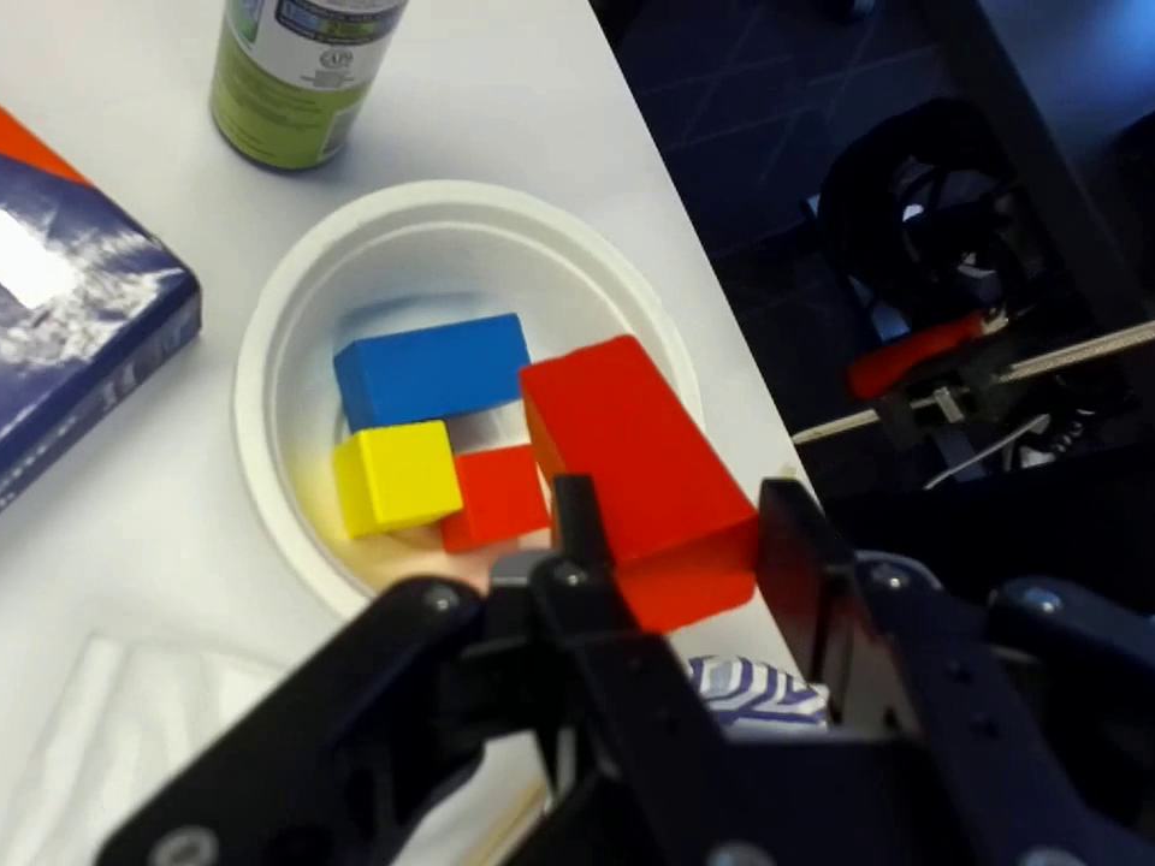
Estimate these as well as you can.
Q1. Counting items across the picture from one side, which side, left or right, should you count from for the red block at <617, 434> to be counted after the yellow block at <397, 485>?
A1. Left

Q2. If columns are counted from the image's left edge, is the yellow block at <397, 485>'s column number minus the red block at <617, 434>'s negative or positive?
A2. Negative

